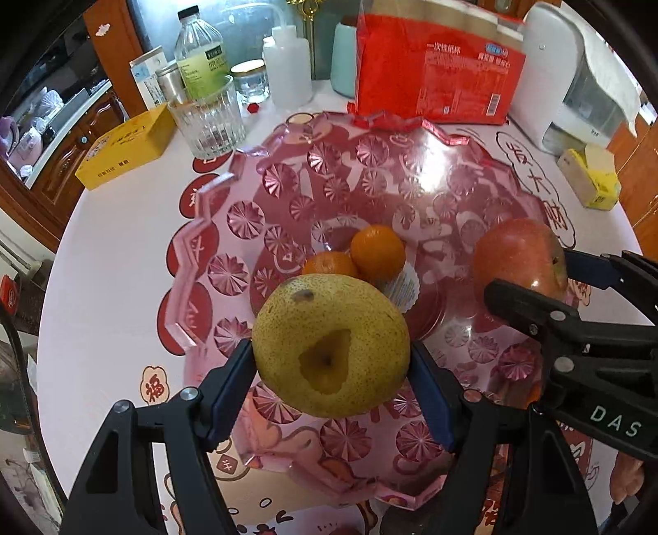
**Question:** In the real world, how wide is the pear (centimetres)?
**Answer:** Approx. 6.4 centimetres.

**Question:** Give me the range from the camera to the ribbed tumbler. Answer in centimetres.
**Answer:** Approx. 22.2 centimetres.

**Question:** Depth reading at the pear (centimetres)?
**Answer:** Approx. 9.3 centimetres.

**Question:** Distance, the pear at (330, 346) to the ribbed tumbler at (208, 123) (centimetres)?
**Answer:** Approx. 27.3 centimetres.

